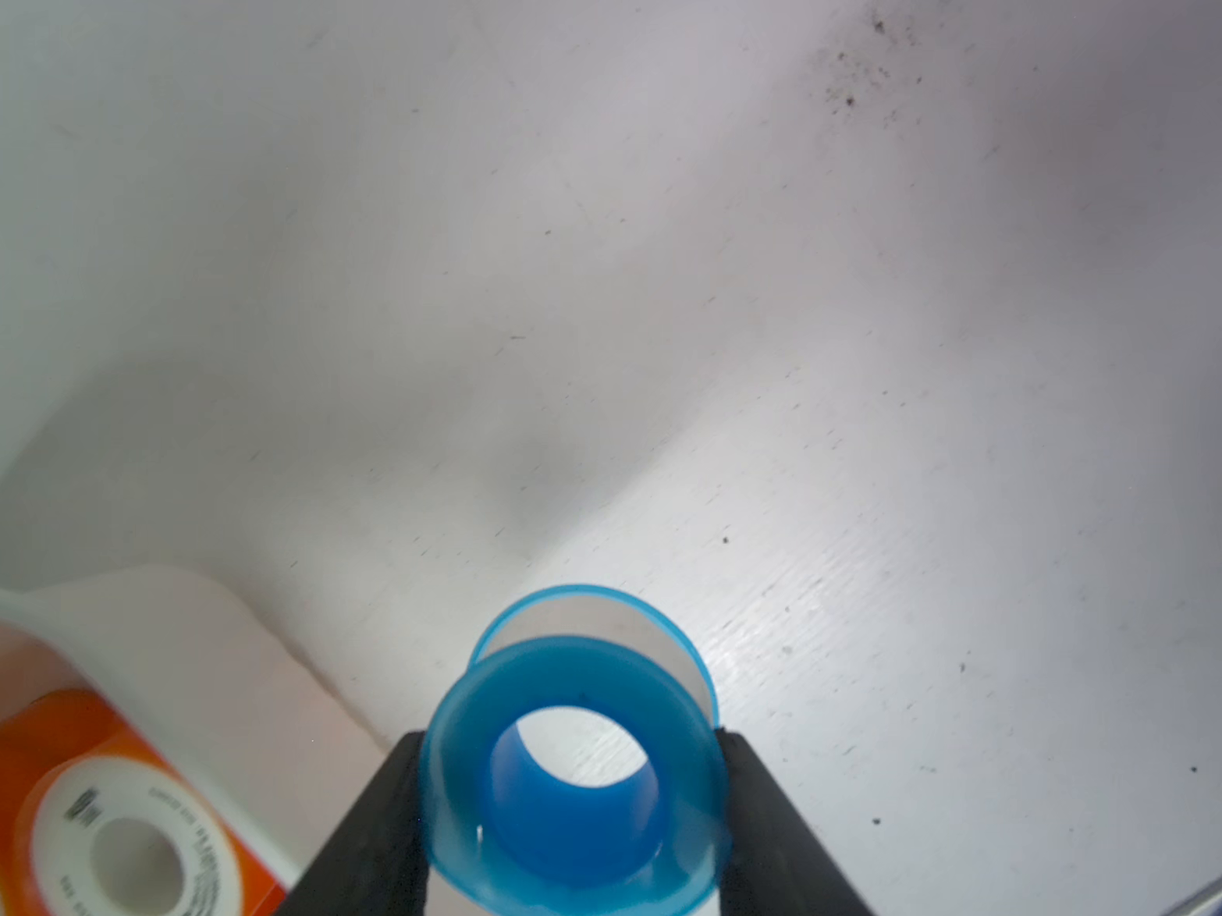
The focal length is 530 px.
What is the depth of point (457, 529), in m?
0.187
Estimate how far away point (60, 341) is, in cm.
19.2
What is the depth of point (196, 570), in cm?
19.7
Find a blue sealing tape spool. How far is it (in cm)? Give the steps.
Location: (579, 860)
Endpoints: (420, 766), (721, 755)
Size in the image = sqrt((721 - 420)^2 + (766 - 755)^2) = 301 px
Real size ≈ 4.8 cm
Distance from the camera = focal length * real size / size in the image = 530 * 4.8 / 301 = 8.5 cm
